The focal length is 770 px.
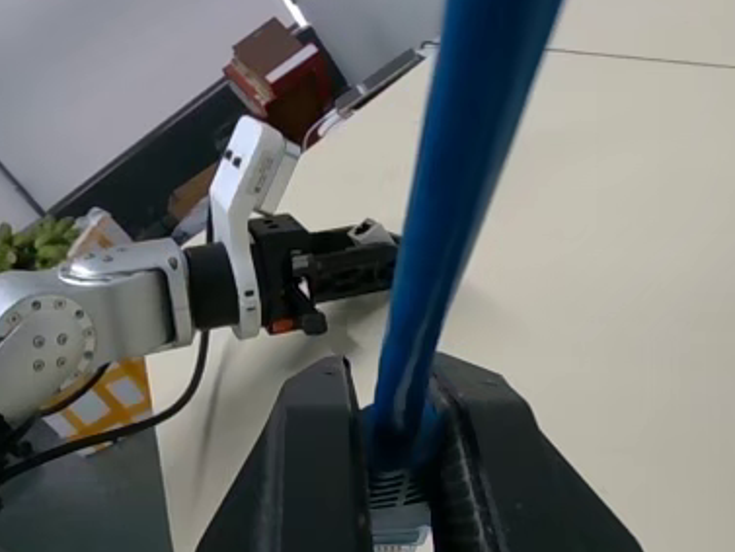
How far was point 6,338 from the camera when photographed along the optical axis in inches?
13.25

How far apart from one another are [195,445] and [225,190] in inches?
5.40

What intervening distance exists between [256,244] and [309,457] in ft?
1.114

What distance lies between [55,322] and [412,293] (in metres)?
0.324

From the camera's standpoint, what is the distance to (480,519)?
0.065m

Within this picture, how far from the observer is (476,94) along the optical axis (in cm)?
5.4

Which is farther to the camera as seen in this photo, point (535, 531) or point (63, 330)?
point (63, 330)

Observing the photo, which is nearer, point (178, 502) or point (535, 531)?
point (535, 531)

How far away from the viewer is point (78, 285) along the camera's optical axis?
0.365 metres

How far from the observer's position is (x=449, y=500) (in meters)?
0.075

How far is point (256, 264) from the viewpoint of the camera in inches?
15.78

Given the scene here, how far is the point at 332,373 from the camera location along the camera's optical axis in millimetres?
83

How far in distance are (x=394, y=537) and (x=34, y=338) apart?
0.301 m

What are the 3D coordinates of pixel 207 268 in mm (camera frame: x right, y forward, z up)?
(-84, 398, 4)

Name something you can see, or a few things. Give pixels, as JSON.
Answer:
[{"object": "cable", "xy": [92, 441]}]

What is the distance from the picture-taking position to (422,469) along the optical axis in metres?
0.082

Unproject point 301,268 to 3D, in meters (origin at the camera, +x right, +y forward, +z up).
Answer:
(-0.035, 0.400, 0.004)

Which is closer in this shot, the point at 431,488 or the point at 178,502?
the point at 431,488
